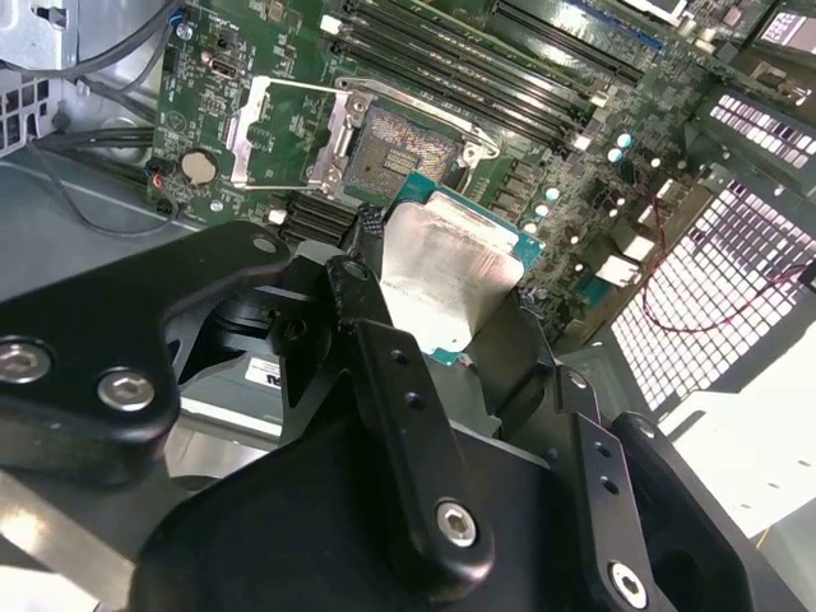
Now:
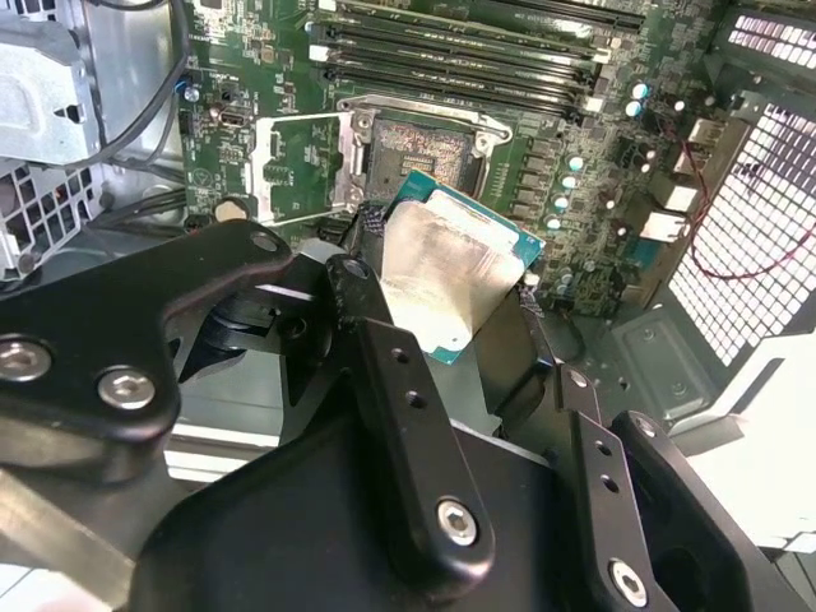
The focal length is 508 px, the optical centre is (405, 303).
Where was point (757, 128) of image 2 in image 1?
[719, 199]
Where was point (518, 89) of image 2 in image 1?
[514, 111]
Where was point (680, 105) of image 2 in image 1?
[656, 162]
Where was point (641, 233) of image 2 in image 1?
[597, 273]
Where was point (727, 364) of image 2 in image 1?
[653, 408]
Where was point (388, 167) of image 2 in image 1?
[372, 156]
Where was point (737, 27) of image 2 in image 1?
[720, 104]
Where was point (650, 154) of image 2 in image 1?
[620, 201]
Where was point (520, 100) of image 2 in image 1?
[514, 121]
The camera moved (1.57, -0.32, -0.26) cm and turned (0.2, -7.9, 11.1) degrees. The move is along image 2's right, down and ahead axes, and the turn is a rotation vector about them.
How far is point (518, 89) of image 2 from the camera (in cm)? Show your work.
Same point in image 1: (514, 111)
Lens distortion: small
Without the rotation = (514, 111) rotated by (-0.2, 7.9, -11.1) degrees = (548, 81)
Parallax in x = 548 − 518 = 30 px
Pixels from centre = 548 − 405 = 143 px
Depth = (focal length × move right − pixels from centre × move ahead) / parallax = (508 × 1.57 − 143 × (-0.26)) / 30 = (797.56 − (-37.18)) / 30 = 834.74 / 30 = 27.8 cm
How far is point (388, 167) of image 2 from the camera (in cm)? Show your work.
Same point in image 1: (372, 156)
Lens distortion: small
Without the rotation = (372, 156) rotated by (-0.2, 7.9, -11.1) degrees = (414, 161)
Parallax in x = 414 − 388 = 26 px
Pixels from centre = 414 − 405 = 9 px
Depth = (focal length × move right − pixels from centre × move ahead) / parallax = (508 × 1.57 − 9 × (-0.26)) / 26 = (797.56 − (-2.34)) / 26 = 799.9 / 26 = 30.8 cm
